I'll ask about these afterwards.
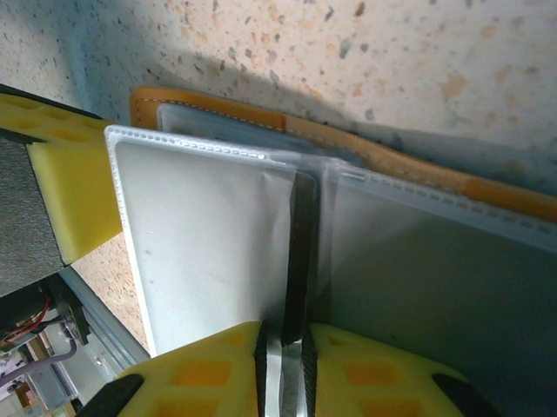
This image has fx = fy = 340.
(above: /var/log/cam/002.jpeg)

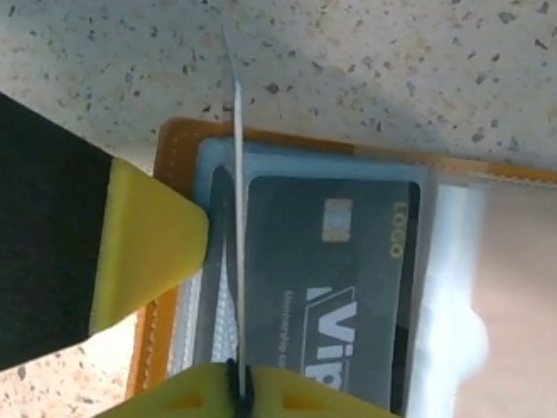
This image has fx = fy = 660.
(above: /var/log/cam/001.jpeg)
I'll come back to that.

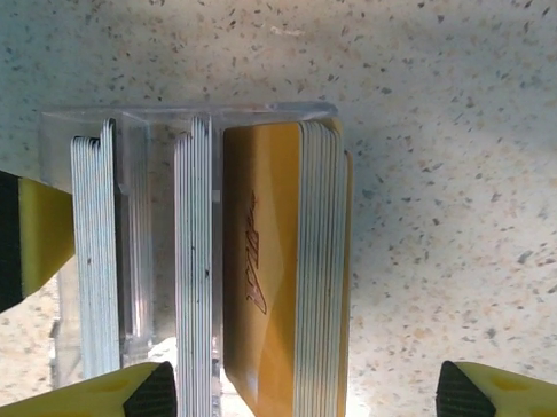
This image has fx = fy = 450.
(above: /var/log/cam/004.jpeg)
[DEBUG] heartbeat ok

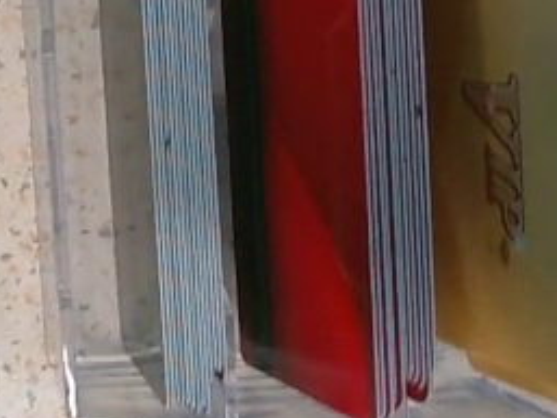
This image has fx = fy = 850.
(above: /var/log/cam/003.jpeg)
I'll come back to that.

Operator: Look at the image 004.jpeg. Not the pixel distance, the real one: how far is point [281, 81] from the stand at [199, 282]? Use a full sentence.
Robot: Between point [281, 81] and the stand at [199, 282], the distance is 0.089 m.
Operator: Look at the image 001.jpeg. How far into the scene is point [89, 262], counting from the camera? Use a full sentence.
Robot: The depth of point [89, 262] is 0.126 m.
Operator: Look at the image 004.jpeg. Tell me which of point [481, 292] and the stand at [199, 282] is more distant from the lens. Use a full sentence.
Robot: Comparing how far point [481, 292] and the stand at [199, 282] are from the camera, the farther is point [481, 292].
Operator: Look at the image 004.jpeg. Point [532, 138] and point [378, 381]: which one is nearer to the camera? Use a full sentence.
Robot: Between point [532, 138] and point [378, 381], the one that comes first in depth is point [532, 138].
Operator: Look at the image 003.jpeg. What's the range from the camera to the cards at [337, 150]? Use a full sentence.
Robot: In camera coordinates, the cards at [337, 150] has a depth of 0.146 m.
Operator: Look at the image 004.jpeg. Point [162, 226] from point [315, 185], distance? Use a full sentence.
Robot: The distance separating point [162, 226] and point [315, 185] is roughly 0.109 m.
